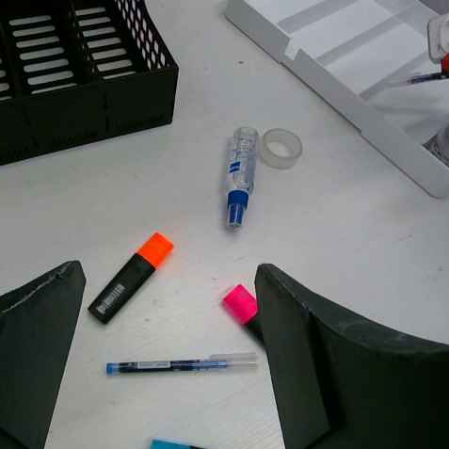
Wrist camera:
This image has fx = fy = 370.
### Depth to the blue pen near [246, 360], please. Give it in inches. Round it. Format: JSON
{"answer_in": 14}

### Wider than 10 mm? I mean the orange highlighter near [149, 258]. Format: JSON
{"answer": true}

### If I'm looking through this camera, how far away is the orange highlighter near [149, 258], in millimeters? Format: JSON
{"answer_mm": 372}

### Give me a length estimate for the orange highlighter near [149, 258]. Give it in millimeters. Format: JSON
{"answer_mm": 105}

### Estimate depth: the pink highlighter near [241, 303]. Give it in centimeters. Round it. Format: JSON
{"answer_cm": 36}

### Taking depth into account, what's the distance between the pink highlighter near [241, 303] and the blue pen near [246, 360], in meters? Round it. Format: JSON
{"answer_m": 0.05}

